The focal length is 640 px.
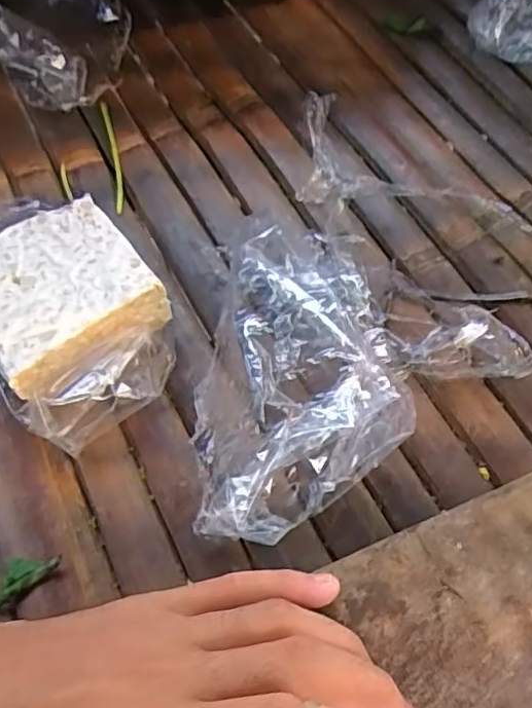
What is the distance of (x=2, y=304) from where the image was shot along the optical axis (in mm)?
351

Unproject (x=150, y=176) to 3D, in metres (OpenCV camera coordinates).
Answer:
(-0.072, -0.112, 0.443)

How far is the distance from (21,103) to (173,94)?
0.107 m

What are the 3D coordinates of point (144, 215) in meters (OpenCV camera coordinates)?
(-0.074, -0.084, 0.429)

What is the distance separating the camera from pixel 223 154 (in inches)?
18.08

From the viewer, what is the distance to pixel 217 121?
18.79 inches

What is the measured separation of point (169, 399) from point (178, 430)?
19 mm

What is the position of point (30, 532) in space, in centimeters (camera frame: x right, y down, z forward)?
(-10.9, 8.6, 30.6)

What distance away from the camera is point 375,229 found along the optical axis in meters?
0.403

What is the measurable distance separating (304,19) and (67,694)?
0.502m

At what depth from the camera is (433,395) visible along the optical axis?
33.7 centimetres

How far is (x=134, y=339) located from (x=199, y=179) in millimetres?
152

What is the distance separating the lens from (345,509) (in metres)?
0.296

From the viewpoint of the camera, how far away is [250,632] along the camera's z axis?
8.24 inches

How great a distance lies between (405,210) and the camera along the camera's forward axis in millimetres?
399

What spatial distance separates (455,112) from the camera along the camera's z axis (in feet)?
1.523
